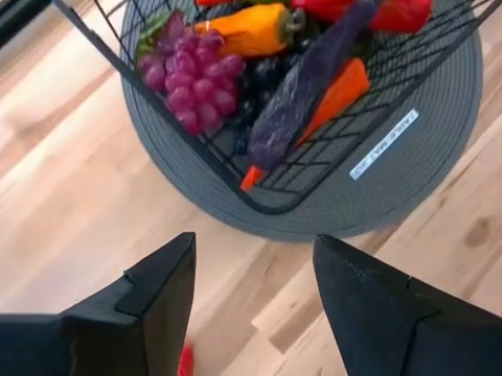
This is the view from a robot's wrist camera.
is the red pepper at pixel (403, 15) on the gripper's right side Yes
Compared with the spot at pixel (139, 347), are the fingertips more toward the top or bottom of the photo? Top
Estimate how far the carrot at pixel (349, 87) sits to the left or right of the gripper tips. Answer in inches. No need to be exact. Right 3 inches
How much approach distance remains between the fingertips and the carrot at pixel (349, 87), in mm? 190 millimeters
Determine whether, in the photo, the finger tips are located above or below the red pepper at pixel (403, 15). Below
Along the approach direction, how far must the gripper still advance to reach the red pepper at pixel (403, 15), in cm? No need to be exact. 23 centimeters
